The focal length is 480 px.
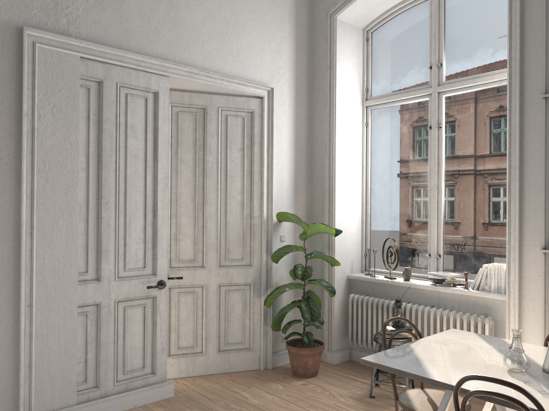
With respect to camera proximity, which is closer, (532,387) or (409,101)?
(532,387)

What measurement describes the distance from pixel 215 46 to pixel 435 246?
2908 mm

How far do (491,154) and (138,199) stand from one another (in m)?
3.21

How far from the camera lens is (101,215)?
379cm

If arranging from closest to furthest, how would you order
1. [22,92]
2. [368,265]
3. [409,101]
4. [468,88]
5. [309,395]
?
1. [22,92]
2. [309,395]
3. [468,88]
4. [409,101]
5. [368,265]

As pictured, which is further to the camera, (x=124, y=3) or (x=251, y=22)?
(x=251, y=22)

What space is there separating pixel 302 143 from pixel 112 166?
2201 mm

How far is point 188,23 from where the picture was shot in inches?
169

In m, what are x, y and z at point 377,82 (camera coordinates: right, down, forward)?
(1.15, -1.43, 5.34)

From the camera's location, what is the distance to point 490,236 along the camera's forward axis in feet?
14.4

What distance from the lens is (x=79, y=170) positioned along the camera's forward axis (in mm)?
3694

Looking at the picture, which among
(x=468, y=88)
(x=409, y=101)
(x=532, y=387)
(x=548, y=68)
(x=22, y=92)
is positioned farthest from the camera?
(x=409, y=101)

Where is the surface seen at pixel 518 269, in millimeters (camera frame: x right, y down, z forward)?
(1892, 469, 3684)

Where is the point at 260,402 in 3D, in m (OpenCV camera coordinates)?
(-0.12, 1.65, 4.05)

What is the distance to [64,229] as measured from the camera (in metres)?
3.58

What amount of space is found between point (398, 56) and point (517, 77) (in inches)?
65.1

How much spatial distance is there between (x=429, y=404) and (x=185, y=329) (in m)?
2.52

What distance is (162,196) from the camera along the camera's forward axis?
4.15 metres

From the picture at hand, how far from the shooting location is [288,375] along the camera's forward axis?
472cm

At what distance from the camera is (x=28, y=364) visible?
3.41 metres

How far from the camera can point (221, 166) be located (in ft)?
15.7

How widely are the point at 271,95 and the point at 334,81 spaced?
0.73 metres

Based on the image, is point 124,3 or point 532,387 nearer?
point 532,387
